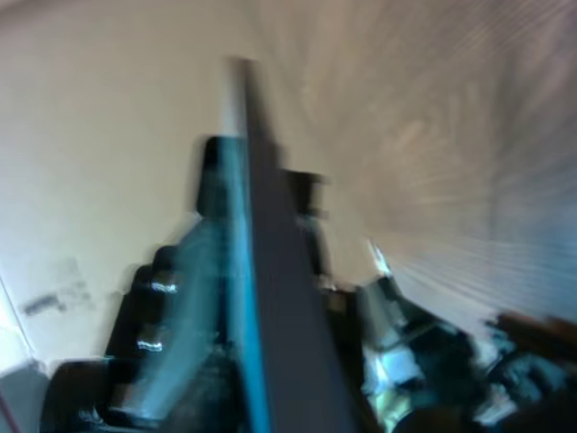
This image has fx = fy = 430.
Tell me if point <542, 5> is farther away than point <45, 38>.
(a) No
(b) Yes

(a)

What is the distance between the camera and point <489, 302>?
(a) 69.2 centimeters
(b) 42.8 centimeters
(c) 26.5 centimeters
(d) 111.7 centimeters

(b)

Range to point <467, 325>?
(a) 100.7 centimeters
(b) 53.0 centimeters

(b)

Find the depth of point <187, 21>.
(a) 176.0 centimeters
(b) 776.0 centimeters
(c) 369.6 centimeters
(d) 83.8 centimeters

(d)

